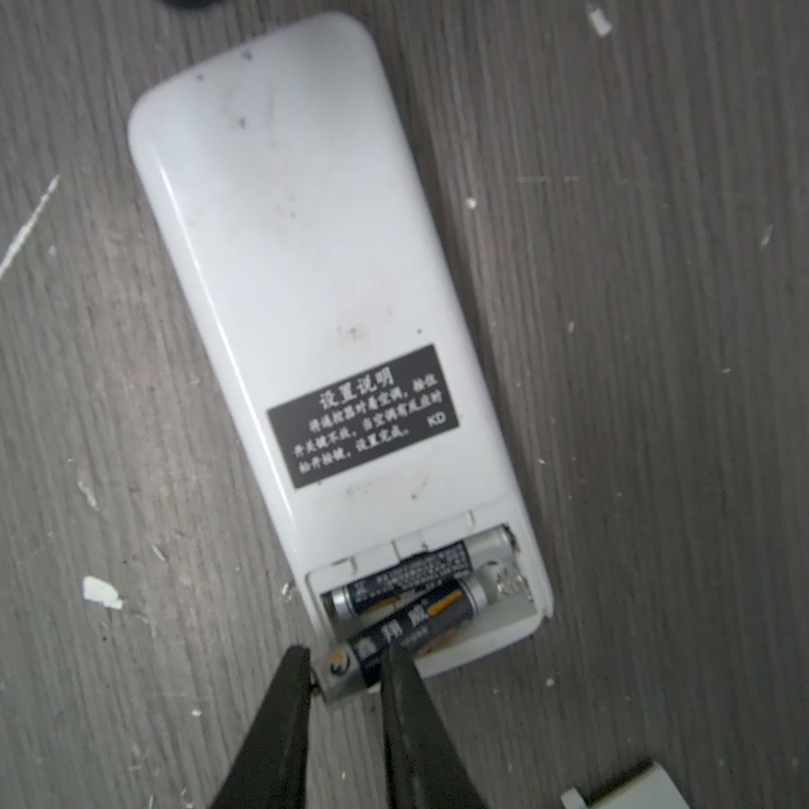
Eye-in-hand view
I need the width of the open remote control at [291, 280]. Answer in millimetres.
52 millimetres
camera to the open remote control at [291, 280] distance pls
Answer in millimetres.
92 millimetres
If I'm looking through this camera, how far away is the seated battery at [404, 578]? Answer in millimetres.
98 millimetres
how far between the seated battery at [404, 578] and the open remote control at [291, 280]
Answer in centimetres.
6.4 centimetres
